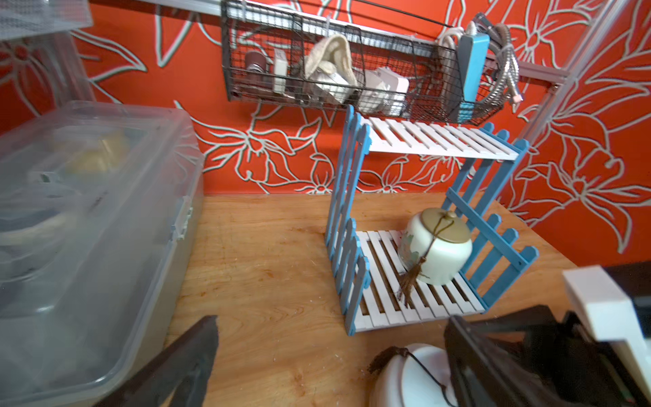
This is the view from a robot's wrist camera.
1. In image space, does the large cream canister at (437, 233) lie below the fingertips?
No
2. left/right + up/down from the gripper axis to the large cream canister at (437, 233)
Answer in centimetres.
Right: 20 cm; down: 16 cm
